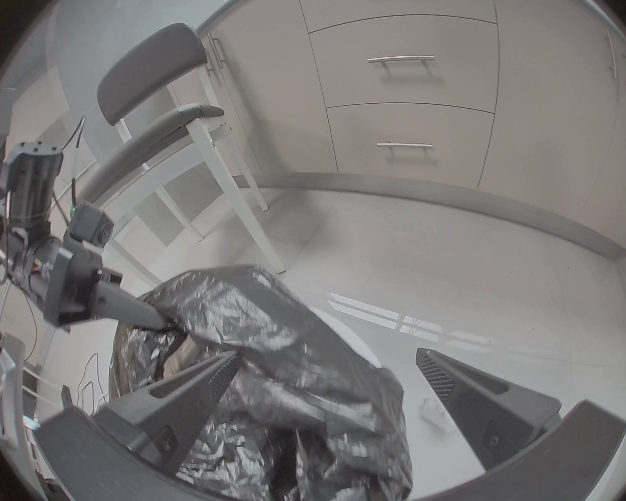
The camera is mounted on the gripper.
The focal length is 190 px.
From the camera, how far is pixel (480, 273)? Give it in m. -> 0.360
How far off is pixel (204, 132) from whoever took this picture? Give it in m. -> 0.259
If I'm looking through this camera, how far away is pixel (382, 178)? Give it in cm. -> 61.5
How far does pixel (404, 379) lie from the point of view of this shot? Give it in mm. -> 276
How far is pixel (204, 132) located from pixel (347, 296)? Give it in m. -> 0.444
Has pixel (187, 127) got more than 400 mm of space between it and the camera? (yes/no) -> No
